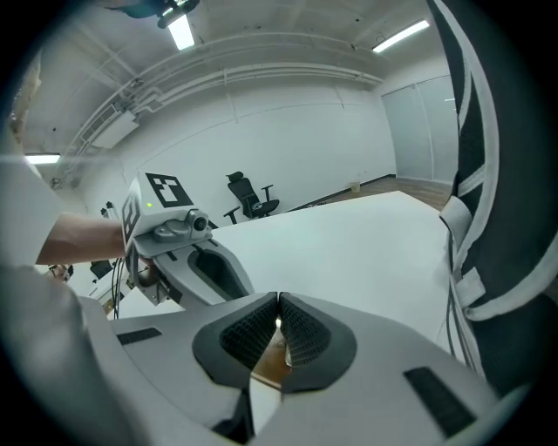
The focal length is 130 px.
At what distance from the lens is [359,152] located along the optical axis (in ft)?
9.019

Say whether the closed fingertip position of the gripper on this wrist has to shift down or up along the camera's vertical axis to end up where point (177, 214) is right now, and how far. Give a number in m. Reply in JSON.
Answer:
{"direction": "up", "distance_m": 0.067}

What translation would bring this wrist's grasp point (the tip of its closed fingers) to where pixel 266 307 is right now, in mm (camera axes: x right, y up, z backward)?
(-3, -7, 17)

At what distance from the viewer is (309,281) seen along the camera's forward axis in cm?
18.4

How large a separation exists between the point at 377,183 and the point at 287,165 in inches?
100.88

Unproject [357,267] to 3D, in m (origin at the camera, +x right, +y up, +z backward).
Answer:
(0.115, -0.060, -0.173)

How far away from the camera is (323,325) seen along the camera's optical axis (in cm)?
6.4

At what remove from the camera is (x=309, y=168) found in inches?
101.49

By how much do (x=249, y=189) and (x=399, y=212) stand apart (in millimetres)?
2309

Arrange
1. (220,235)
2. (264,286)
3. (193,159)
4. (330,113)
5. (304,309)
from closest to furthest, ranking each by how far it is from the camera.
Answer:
(304,309), (264,286), (220,235), (193,159), (330,113)

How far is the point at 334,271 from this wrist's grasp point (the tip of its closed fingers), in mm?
119

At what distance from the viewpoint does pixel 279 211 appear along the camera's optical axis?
8.868 ft

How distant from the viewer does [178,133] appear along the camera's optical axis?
1704 millimetres

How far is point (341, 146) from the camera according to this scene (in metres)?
2.594

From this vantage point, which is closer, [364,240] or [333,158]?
[364,240]

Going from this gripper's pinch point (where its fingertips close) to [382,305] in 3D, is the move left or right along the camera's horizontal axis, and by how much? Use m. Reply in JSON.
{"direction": "right", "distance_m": 0.120}

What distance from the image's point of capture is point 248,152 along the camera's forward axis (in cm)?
217.9

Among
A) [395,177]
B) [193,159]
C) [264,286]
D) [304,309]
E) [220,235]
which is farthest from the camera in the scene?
[395,177]

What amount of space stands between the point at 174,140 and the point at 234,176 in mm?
1356

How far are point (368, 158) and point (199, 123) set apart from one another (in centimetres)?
392.7

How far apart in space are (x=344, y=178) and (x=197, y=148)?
10.434 feet

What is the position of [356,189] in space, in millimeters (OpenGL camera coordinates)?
(1783, 883, -2773)

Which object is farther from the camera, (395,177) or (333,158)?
(395,177)

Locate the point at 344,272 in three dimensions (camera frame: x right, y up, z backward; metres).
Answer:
(0.095, -0.066, -0.176)

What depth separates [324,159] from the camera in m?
2.599

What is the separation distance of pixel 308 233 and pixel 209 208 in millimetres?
2463

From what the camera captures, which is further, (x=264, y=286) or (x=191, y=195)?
(x=191, y=195)
